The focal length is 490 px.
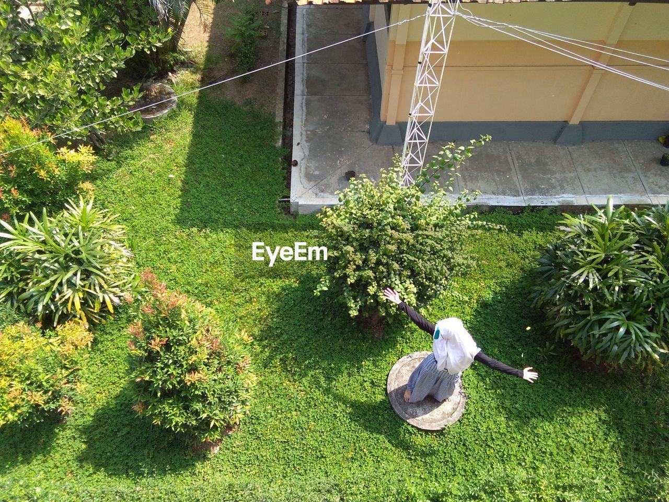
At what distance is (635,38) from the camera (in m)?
6.62

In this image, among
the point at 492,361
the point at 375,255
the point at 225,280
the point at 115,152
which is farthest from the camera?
the point at 115,152

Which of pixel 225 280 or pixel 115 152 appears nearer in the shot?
pixel 225 280

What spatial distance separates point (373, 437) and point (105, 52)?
6259 millimetres

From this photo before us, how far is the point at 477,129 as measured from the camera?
7.69 meters

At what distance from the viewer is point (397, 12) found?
6.31m

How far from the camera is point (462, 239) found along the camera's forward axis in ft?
18.0

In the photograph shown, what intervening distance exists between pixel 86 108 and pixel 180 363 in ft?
13.1

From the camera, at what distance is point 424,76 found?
19.8 ft

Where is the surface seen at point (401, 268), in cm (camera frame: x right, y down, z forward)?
(69, 18, 510)

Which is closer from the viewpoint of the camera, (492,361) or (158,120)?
(492,361)

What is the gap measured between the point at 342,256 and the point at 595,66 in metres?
4.71

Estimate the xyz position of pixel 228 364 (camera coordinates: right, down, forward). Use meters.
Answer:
(-1.06, 1.14, 4.95)

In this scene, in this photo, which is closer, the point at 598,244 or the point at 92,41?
the point at 598,244

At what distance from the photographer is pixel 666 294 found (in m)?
5.01

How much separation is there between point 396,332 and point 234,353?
1.97 meters

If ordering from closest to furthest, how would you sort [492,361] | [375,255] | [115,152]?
1. [492,361]
2. [375,255]
3. [115,152]

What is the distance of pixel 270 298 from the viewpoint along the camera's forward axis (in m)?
6.13

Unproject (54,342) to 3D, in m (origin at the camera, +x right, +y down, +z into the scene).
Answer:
(-2.90, 0.94, 5.09)

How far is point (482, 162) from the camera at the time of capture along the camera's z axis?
7570mm

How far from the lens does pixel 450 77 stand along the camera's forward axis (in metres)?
7.09

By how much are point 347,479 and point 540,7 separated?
6120 millimetres

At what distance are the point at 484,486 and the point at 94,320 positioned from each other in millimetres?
4629
